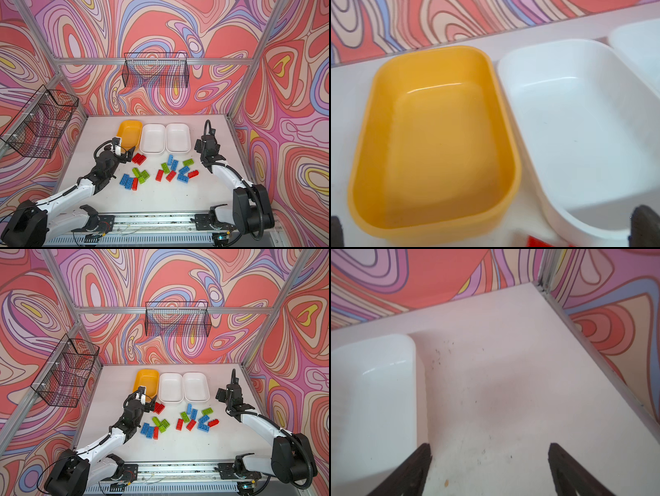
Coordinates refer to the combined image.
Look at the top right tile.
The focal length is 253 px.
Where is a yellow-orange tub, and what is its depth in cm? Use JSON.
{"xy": [435, 140], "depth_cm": 34.6}
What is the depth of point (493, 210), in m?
0.210
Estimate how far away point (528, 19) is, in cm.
56.1
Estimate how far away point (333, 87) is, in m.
0.451
